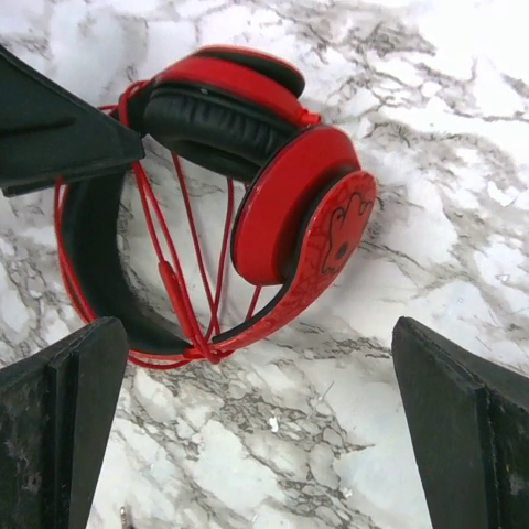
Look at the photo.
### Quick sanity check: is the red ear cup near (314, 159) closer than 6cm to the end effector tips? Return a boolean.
False

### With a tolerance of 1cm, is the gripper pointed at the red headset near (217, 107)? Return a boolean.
False

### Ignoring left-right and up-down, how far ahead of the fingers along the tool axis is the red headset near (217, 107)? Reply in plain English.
For the fingertips to be even with the red headset near (217, 107), the arm must advance 11.6cm.

